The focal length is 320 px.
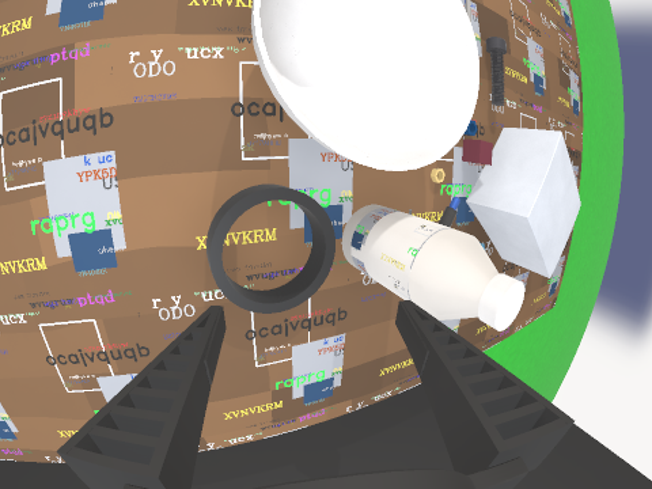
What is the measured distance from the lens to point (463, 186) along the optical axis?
0.319 meters

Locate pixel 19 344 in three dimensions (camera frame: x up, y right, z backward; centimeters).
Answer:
(-8.3, -24.5, -16.0)

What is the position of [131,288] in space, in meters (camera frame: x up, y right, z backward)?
(-0.033, -0.141, -0.197)

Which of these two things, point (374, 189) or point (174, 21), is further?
point (374, 189)

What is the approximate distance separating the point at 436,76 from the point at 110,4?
0.252m

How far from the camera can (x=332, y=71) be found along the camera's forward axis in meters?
0.217

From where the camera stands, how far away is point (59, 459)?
193 millimetres

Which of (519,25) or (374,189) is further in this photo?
(519,25)

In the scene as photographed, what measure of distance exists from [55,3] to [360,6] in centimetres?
23.3

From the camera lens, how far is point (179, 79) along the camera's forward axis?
6.88 inches

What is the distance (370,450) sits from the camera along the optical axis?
52.1 centimetres

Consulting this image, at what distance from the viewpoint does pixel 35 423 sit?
0.176 m

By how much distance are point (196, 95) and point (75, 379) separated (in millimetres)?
250

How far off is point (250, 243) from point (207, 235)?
3.3 centimetres

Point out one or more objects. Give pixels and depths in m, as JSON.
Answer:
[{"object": "block", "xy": [477, 151], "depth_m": 0.288}, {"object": "box", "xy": [527, 198], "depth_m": 0.266}, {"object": "bolt", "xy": [496, 52], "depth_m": 0.277}, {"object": "nut", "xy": [435, 175], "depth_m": 0.287}, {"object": "bowl", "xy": [371, 75], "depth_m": 0.232}, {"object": "plug", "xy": [450, 212], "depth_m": 0.304}]

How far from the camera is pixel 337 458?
502mm

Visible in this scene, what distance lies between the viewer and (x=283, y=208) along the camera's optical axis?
0.771 ft

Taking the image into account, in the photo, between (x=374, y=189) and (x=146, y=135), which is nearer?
(x=146, y=135)
